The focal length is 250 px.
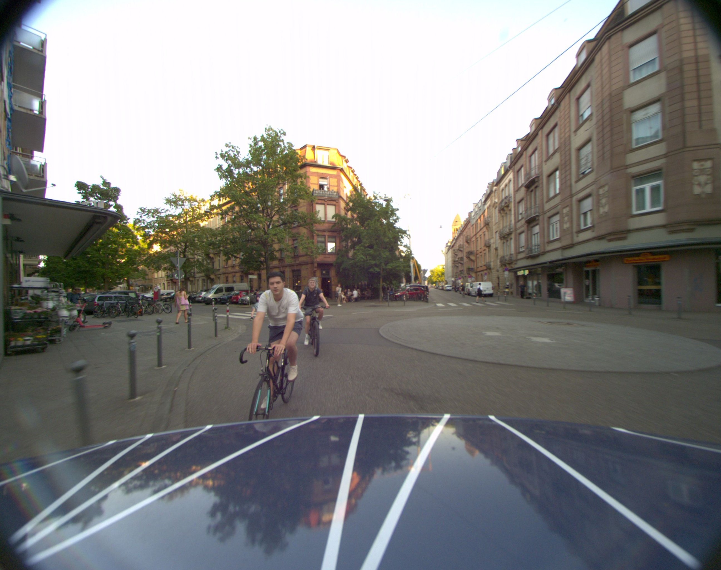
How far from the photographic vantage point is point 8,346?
219 inches

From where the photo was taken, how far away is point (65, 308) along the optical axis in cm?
706

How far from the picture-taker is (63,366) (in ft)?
17.5

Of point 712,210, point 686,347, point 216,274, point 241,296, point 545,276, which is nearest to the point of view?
point 686,347

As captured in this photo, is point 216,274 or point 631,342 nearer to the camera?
point 631,342

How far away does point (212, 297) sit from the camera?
2905 centimetres

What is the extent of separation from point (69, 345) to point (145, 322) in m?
5.95

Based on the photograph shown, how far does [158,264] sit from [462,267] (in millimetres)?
66625

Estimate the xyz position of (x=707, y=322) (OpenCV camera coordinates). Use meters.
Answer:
(13.67, 1.35, 10.01)

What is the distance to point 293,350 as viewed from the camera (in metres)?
2.91

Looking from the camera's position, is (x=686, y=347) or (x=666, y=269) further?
(x=666, y=269)

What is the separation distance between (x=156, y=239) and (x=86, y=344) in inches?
1399

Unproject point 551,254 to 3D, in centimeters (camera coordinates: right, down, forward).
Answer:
(1593, -279, 2125)

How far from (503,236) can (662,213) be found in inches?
783

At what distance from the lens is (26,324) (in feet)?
18.9

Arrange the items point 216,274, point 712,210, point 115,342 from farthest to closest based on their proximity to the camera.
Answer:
1. point 216,274
2. point 712,210
3. point 115,342

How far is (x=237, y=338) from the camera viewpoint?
8.50 m

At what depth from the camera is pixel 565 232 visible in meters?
19.0

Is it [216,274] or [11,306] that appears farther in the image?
[216,274]

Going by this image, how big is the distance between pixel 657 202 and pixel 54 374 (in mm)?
23562

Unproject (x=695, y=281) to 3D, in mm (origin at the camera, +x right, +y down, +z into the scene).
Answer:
(15669, -287, 11900)

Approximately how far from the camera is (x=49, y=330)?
7.33 metres

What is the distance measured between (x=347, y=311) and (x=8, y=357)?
1377 centimetres
